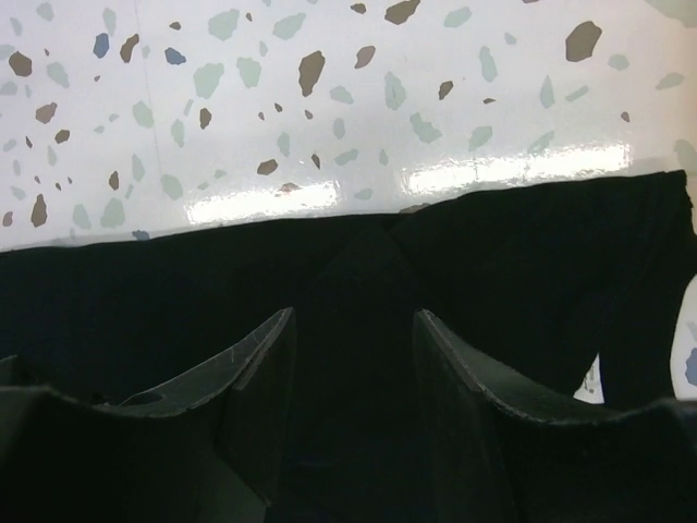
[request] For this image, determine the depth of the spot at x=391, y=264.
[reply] about 8.9 in
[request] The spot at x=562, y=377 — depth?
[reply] about 8.6 in
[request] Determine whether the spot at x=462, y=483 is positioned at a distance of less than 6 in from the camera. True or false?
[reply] true
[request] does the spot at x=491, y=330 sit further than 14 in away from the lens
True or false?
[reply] false
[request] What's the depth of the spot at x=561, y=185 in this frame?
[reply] about 8.0 in
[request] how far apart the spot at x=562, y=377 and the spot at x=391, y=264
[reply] about 4.2 in
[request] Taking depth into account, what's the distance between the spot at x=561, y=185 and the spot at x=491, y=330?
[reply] about 3.1 in
